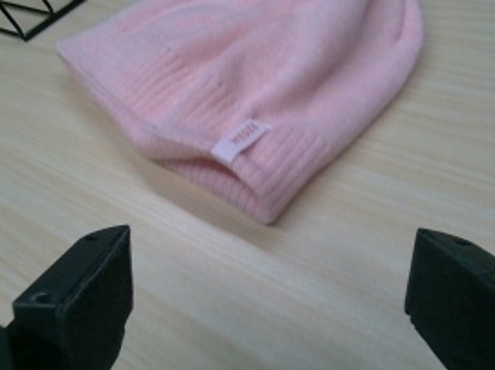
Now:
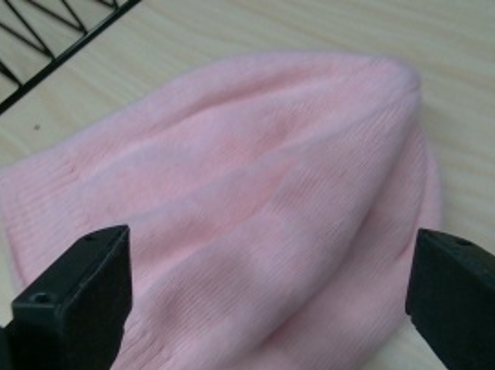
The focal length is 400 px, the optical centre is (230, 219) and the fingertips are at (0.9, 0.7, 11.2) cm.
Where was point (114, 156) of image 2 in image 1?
[159, 15]
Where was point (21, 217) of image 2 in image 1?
[87, 58]
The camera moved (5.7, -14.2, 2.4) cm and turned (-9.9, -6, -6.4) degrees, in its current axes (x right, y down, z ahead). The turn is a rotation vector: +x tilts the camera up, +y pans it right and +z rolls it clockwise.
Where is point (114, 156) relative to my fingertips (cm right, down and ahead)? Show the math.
Match in image 1: (159, 15)
Lens distortion: small
Without the rotation = (159, 15) rotated by (9.9, 6, 6.4) degrees = (226, -84)
Disparity in y = -84 - 156 = -240 px
Pixels from centre = -84 - 219 = -303 px
Depth = (focal length · move down - pixels from centre · move ahead) / disparity = (400 · (-14.2) - (-303) · 2.4) / (-240) = (-5680 - (-727.2)) / (-240) = -4952.8 / (-240) = 20.6 cm
Right of the camera = (x - centre x) · depth / focal length = (114 - 230) · 20.6 / 400 = -6.0 cm
Down from the camera = (y - centre y) · depth / focal length = (156 - 219) · 20.6 / 400 = -3.2 cm
From the fingertips = (right, down, depth) - fingertips = (-6.0, -3.2, 20.6) - (0.9, 0.7, 11.2) = (-6.9, -3.9, 9.4) cm
Between the fingers? no
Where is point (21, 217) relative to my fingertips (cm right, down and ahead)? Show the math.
Match in image 1: (87, 58)
Lens distortion: small
Without the rotation = (87, 58) rotated by (9.9, 6, 6.4) degrees = (146, -37)
Disparity in y = -37 - 217 = -254 px
Pixels from centre = -37 - 219 = -256 px
Depth = (focal length · move down - pixels from centre · move ahead) / disparity = (400 · (-14.2) - (-256) · 2.4) / (-254) = (-5680 - (-614.4)) / (-254) = -5065.6 / (-254) = 19.9 cm
Right of the camera = (x - centre x) · depth / focal length = (21 - 230) · 19.9 / 400 = -10.4 cm
Down from the camera = (y - centre y) · depth / focal length = (217 - 219) · 19.9 / 400 = -0.1 cm
From the fingertips = (right, down, depth) - fingertips = (-10.4, -0.1, 19.9) - (0.9, 0.7, 11.2) = (-11.3, -0.8, 8.7) cm
Between the fingers? no
